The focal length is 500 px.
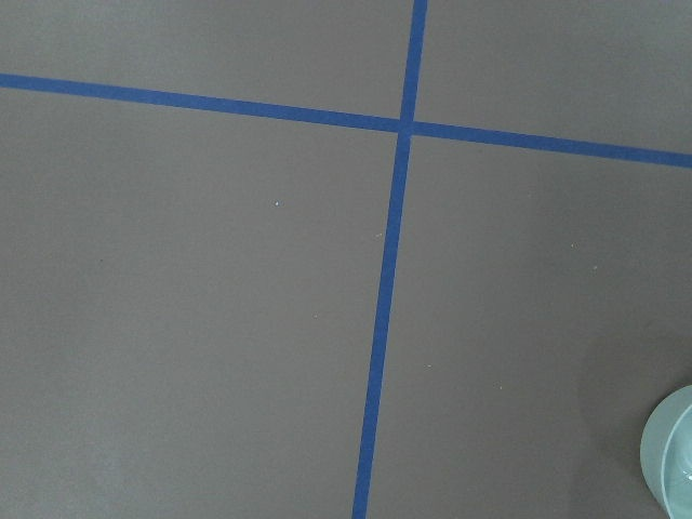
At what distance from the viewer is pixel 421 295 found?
0.366 metres

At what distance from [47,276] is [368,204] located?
9.47 inches

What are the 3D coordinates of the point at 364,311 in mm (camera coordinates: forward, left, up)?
(366, -14, -37)

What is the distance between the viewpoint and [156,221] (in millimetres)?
367

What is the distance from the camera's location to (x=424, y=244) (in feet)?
1.203

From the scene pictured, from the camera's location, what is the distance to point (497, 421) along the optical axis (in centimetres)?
36.4

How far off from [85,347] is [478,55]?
0.358m

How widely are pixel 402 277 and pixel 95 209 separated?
230mm

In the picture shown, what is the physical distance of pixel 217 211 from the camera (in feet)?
1.204

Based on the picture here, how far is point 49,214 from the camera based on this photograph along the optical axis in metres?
0.367

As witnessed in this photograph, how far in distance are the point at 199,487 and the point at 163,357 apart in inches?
3.84

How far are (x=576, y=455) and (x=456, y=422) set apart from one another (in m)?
0.090

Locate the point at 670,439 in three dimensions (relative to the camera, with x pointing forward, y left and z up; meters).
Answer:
(0.356, -0.232, -0.127)

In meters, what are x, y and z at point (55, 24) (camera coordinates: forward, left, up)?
(0.370, 0.215, 0.176)

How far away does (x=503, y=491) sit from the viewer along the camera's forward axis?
363 mm

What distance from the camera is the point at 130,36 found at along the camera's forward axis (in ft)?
1.212

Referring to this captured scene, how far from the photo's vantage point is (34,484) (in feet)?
1.193

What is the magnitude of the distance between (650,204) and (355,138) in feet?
0.727
